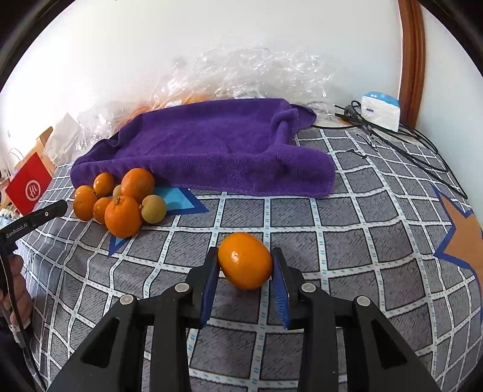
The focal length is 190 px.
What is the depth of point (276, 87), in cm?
34.4
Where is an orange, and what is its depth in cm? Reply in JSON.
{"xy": [244, 259], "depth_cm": 9.7}
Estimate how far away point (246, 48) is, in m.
0.339
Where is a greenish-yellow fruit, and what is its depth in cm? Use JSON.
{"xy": [153, 206], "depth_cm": 15.8}
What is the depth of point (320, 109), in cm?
32.5
